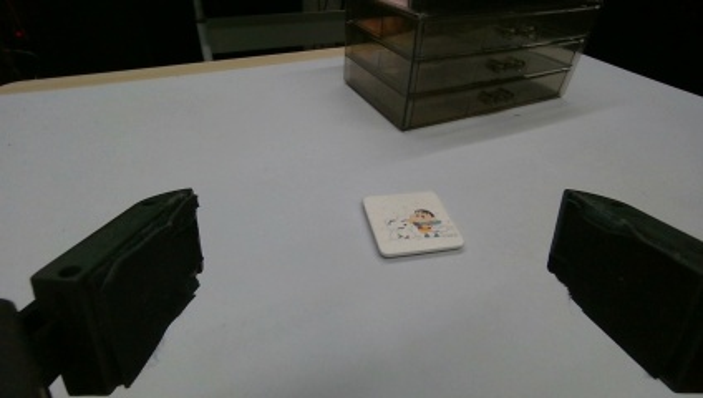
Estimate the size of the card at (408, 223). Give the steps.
Actual span ~ 5.8 cm
Endpoints: (369, 228), (450, 218)
Span in the image = sqrt((450 - 369)**2 + (228 - 218)**2) = 82 px
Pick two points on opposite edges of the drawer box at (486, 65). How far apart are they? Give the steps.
Actual span ~ 26.1 cm
Endpoints: (344, 65), (572, 65)
Span in the image = 572 - 344 = 228 px
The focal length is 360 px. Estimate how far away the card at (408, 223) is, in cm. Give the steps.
Depth = focal length * actual span / span in the image = 360 * 5.8 / 82 = 25.5 cm
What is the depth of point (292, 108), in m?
0.379
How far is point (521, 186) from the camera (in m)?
0.295
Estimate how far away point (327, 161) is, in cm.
30.7
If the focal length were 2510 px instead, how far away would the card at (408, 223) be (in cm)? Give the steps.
Depth = focal length * actual span / span in the image = 2510 * 5.8 / 82 = 177.5 cm
